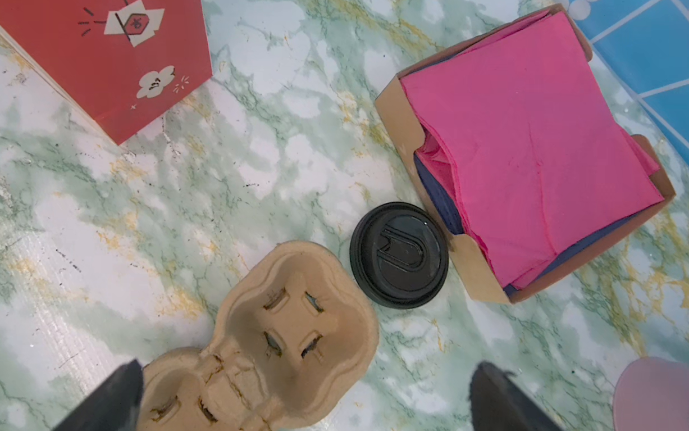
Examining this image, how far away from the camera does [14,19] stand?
15.5 centimetres

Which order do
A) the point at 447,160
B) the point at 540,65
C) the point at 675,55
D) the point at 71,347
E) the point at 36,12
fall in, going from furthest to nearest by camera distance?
1. the point at 675,55
2. the point at 540,65
3. the point at 447,160
4. the point at 71,347
5. the point at 36,12

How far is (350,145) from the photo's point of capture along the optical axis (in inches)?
14.95

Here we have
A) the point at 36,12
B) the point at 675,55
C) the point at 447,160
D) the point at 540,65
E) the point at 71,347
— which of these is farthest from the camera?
the point at 675,55

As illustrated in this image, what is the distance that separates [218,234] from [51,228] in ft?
0.450

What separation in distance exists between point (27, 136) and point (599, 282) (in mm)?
574

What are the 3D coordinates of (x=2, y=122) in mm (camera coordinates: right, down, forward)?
(-296, -74, 283)

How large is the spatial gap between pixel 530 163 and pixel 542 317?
147 millimetres

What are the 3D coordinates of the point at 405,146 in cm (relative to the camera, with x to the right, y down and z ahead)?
(5.8, -6.4, 37.5)

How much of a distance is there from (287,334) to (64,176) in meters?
0.228

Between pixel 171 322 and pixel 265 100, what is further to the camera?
pixel 265 100

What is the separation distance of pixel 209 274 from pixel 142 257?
0.190 feet

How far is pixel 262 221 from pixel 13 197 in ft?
0.690

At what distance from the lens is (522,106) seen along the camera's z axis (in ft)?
1.246

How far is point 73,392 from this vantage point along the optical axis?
0.280 meters

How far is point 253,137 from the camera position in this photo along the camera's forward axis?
1.147 ft

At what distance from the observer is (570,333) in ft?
1.392

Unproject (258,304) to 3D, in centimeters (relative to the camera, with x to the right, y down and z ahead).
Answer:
(-6.8, 6.3, 29.4)

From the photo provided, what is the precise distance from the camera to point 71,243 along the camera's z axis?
291mm

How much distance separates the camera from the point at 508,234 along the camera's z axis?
361mm

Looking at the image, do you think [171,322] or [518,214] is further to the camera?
[518,214]

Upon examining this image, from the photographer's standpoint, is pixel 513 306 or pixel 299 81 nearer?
pixel 299 81

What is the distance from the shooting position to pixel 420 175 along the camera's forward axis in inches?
14.72
